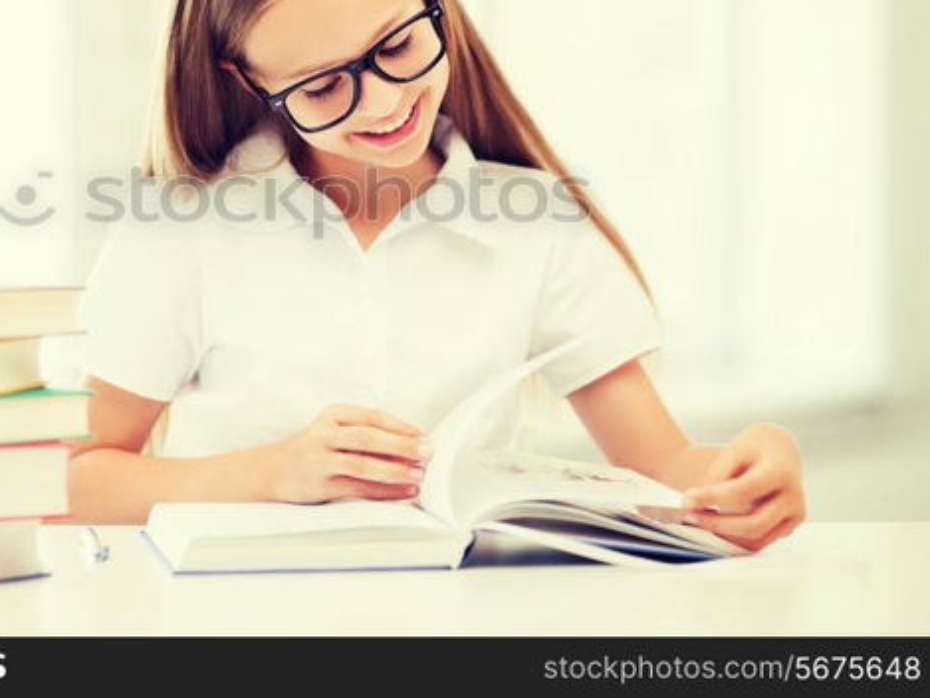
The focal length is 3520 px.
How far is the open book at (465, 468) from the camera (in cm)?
216.4
